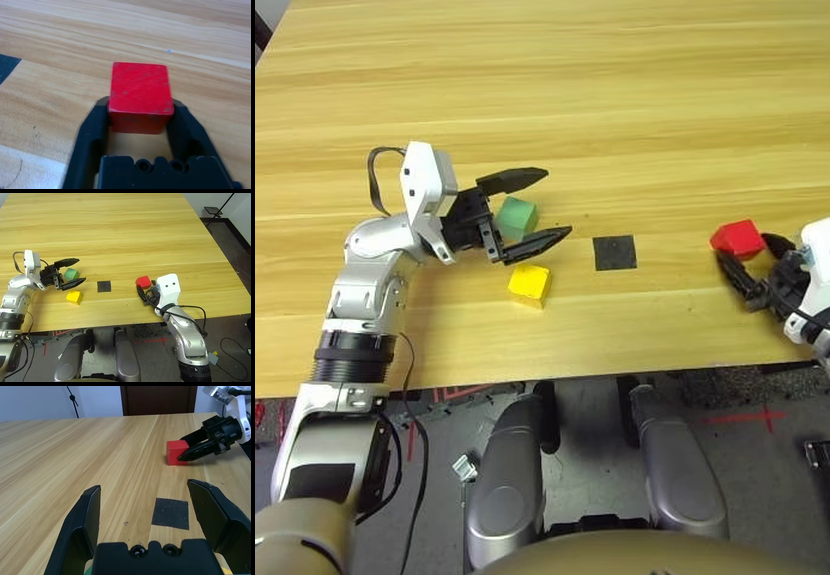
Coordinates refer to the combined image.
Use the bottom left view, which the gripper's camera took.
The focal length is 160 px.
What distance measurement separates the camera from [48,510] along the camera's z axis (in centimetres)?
25.3

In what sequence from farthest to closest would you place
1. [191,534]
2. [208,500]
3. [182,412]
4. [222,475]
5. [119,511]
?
[182,412], [222,475], [119,511], [191,534], [208,500]

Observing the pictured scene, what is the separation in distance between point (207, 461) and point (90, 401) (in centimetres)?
177.2

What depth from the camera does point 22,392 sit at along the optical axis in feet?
3.62

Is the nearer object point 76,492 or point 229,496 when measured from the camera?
point 229,496

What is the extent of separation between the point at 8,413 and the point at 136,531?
1240 mm

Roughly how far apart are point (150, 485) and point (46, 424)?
2.112 feet

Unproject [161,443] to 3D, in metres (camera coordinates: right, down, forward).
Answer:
(0.094, -0.100, 0.420)

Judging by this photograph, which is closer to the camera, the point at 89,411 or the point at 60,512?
the point at 60,512

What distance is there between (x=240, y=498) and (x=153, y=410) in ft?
4.97

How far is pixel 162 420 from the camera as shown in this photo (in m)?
0.59

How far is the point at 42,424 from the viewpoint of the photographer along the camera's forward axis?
72.5cm

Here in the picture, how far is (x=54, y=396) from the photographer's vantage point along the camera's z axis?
140.1cm

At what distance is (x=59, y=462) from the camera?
0.39 metres

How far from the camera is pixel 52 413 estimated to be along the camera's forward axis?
1.39m

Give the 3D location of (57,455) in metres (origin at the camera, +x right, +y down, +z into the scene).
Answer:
(-0.191, -0.071, 0.428)

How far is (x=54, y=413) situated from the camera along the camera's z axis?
1419 mm

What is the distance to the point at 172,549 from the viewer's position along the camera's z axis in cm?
6.1

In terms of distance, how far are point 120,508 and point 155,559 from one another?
0.19 meters

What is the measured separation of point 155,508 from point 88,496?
157 mm

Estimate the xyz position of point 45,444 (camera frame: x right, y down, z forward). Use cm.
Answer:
(-26.4, -11.7, 50.0)

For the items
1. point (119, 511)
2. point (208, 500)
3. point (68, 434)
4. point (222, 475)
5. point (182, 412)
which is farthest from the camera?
point (182, 412)

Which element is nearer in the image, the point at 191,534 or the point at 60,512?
the point at 191,534
